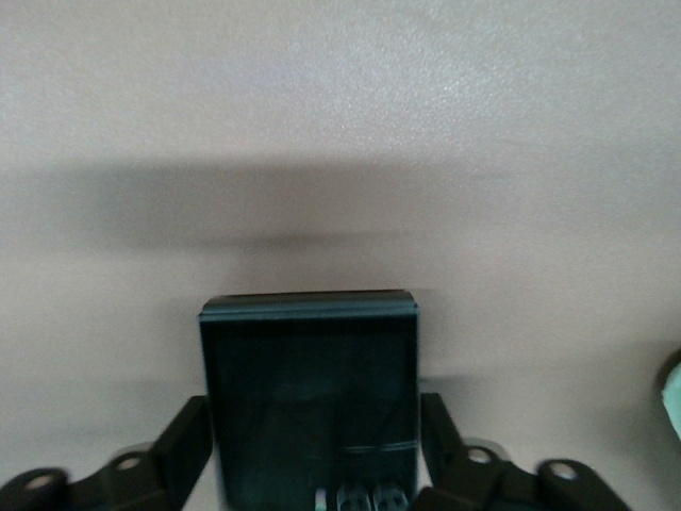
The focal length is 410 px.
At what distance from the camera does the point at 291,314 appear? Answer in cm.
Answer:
approx. 13.3 cm
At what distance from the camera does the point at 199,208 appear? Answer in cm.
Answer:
approx. 13.7 cm
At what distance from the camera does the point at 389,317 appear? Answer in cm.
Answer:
approx. 13.4 cm
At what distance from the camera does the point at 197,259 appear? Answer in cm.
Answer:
approx. 14.1 cm
